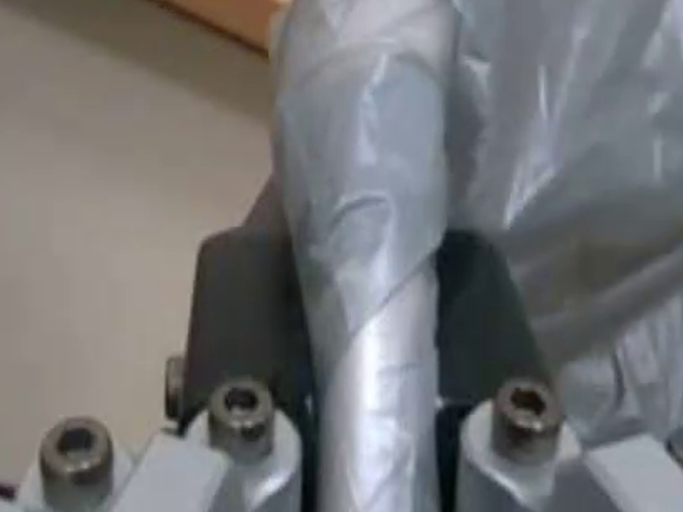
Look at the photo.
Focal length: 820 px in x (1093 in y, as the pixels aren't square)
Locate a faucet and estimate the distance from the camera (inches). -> not in frame
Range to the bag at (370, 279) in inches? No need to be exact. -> about 4 in
